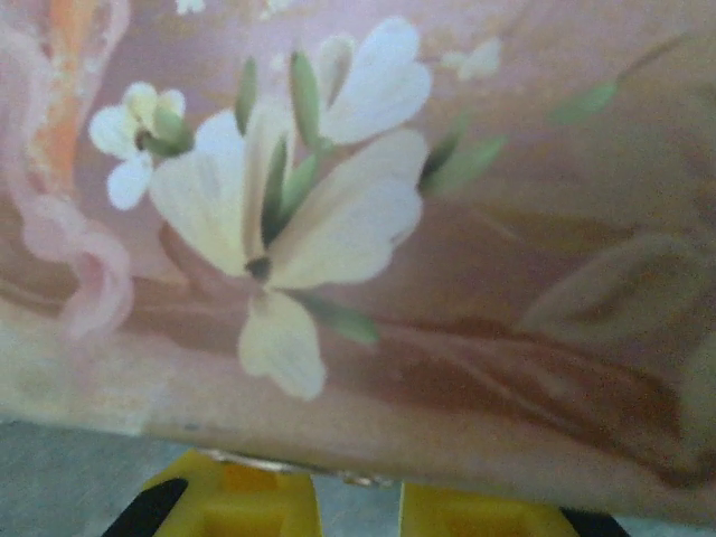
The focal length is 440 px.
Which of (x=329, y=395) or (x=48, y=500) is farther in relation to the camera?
(x=48, y=500)

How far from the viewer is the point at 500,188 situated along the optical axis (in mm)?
69

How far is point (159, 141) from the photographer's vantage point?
0.075 m

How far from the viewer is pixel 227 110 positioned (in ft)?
0.247

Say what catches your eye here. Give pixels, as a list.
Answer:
- silvery glint (357, 474)

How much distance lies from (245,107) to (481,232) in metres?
0.045

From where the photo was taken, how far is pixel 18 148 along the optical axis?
7.7cm

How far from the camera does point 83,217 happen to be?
2.92 inches

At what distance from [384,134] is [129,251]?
47 mm

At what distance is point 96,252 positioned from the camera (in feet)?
0.238

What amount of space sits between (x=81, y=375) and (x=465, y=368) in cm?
6.0

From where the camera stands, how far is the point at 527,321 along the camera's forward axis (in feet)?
0.217

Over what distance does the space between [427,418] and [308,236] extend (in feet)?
0.110

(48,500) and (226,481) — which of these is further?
(48,500)

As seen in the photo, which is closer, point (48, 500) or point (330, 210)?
point (330, 210)

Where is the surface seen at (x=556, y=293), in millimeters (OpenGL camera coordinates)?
(29, -4, -66)

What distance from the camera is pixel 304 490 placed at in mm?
70

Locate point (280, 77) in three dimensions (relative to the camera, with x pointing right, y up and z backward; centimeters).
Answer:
(-1.4, 3.2, -7.4)
